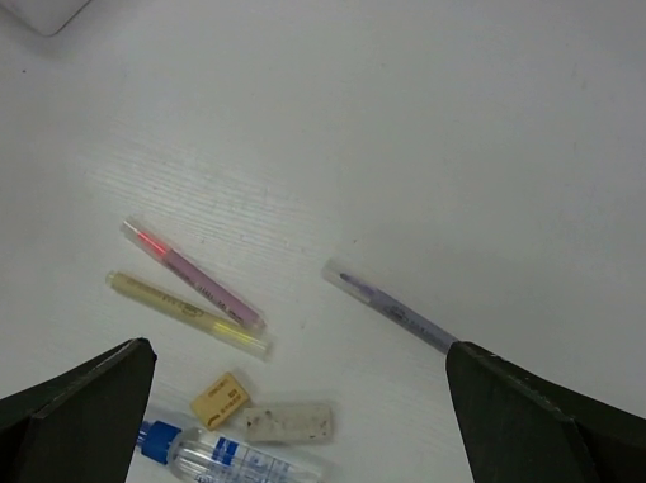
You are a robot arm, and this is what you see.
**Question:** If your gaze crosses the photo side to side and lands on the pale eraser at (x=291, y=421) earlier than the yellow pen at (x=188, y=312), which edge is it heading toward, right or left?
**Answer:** left

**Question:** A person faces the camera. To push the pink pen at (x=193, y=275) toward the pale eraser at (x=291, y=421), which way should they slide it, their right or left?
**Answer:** left

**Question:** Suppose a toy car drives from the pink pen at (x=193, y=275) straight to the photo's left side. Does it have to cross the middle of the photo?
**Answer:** no

